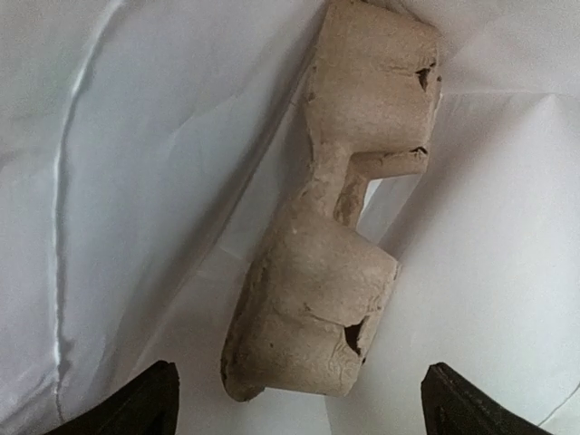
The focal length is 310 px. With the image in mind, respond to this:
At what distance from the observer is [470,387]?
70 mm

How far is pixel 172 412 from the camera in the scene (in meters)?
0.090

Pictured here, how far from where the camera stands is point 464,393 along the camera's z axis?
68 mm

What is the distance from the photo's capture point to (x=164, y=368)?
88mm

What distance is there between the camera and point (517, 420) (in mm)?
51

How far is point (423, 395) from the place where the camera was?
9.2 cm
